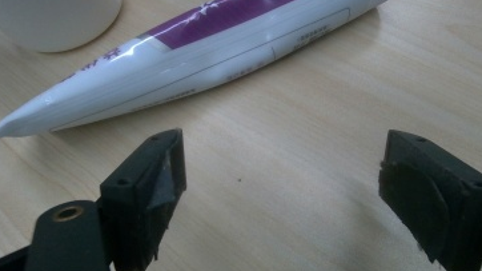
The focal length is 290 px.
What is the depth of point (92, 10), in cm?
16.1
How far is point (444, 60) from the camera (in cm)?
15.1
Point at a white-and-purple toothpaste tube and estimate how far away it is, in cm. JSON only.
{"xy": [239, 32], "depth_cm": 13.8}
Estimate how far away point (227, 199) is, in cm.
12.6
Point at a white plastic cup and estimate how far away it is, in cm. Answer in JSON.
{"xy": [52, 6], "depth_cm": 14.5}
